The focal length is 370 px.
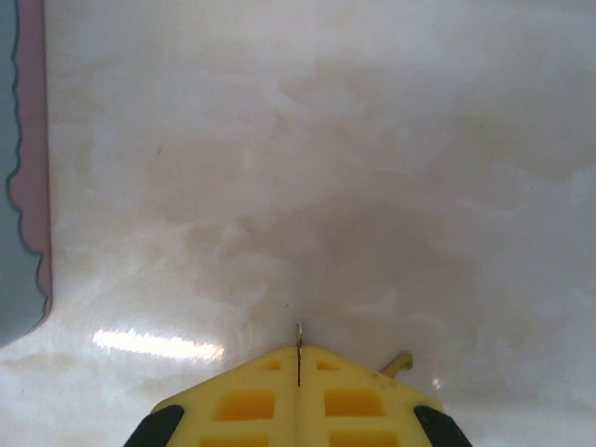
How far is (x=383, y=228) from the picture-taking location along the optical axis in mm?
87

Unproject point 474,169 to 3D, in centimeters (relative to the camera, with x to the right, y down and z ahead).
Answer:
(4.0, -1.3, 8.3)

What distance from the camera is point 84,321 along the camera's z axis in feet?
0.321

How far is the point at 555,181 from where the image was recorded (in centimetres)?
8.2

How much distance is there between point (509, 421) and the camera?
92 millimetres

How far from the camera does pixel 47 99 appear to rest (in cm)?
8.8

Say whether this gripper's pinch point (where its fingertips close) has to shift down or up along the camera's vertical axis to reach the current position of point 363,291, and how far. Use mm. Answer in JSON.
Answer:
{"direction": "up", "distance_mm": 19}

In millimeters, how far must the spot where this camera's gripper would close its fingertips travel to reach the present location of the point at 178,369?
33

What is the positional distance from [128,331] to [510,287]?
97 millimetres

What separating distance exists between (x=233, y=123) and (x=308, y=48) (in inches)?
0.94

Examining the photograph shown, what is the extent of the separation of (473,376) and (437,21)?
8.4 cm

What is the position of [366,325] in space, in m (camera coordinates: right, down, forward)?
(0.017, 0.024, 0.091)

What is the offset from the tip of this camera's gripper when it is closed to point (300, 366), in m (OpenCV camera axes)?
(0.000, -0.005, -0.014)

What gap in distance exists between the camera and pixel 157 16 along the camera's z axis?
0.083m

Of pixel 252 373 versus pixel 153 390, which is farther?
pixel 153 390

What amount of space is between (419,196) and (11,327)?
0.332ft

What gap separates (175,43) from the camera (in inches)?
3.31

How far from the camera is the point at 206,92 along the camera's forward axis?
85 millimetres

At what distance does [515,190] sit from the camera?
0.273 feet

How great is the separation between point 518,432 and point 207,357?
0.082m

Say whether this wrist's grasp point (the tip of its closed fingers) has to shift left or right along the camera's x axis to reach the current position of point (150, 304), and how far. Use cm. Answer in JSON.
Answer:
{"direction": "left", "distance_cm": 3.9}

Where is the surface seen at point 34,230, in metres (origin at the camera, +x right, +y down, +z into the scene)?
(-0.064, 0.001, 0.088)

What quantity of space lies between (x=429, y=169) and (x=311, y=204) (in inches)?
1.12
